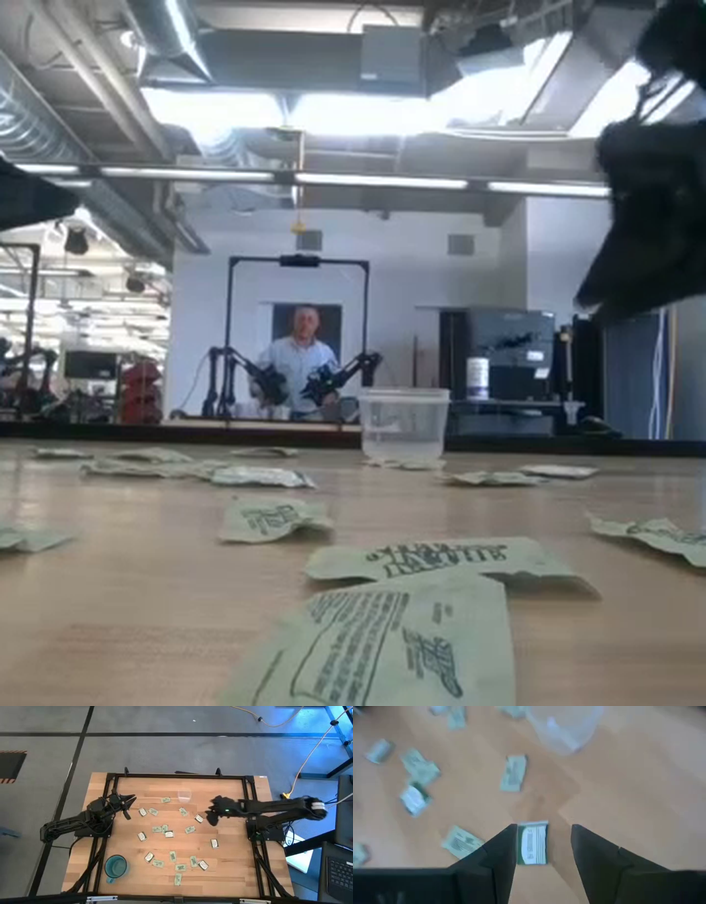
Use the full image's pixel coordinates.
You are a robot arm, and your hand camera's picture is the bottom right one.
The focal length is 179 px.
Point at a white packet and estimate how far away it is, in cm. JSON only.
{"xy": [532, 843], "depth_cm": 21.4}
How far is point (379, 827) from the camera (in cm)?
27.7
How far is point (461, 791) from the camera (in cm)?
26.8
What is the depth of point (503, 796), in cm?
24.8
